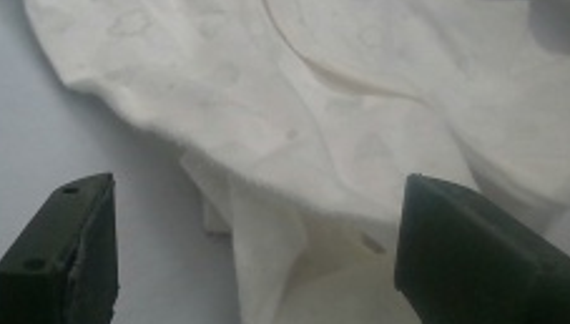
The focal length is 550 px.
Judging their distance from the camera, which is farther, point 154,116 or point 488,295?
point 154,116

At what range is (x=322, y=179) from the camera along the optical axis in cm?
13.1

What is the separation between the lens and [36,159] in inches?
6.19

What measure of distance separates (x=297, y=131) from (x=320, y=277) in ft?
0.14

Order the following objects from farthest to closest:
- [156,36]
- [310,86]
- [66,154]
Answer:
1. [310,86]
2. [156,36]
3. [66,154]

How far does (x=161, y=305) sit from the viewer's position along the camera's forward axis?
0.500 feet

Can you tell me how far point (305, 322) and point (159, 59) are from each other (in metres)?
0.11

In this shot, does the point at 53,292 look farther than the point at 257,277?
No

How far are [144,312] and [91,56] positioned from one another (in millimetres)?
93

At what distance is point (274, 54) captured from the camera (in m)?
0.23

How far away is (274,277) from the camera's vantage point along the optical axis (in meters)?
0.14

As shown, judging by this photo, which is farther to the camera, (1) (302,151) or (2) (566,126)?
(2) (566,126)

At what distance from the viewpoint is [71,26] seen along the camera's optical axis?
0.622 feet

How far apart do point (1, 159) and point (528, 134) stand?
215 millimetres

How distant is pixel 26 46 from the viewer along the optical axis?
7.04 inches

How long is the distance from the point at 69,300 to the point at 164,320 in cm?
8.6

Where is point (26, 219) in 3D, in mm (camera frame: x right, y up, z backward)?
(-73, -16, -145)

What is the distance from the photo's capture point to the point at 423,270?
0.322ft

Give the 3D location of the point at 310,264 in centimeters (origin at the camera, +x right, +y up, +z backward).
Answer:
(0.7, -2.9, -15.5)

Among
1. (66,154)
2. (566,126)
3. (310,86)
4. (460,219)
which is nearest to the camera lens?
(460,219)

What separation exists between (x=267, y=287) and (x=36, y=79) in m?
0.10

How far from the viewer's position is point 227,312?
0.531ft

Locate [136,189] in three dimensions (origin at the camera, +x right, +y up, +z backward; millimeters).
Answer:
(-47, -9, -169)
